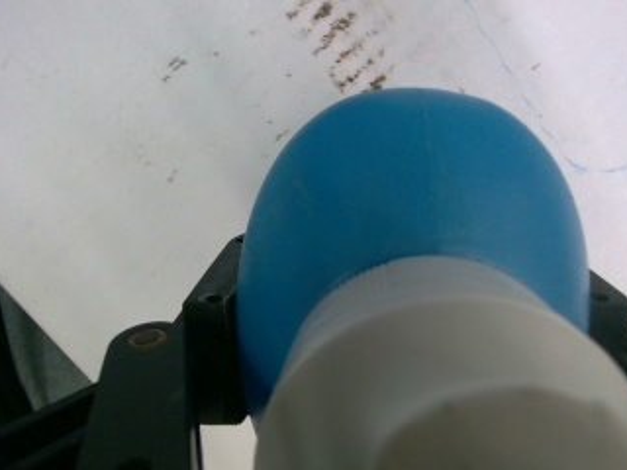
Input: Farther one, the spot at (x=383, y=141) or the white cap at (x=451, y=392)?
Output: spot at (x=383, y=141)
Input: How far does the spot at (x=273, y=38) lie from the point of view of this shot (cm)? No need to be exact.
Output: 22
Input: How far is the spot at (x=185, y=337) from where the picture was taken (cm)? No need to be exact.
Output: 9
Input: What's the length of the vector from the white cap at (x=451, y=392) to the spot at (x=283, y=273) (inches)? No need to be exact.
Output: 2
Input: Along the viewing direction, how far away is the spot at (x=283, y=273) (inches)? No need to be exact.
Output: 4
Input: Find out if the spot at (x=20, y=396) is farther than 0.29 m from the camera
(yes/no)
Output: yes
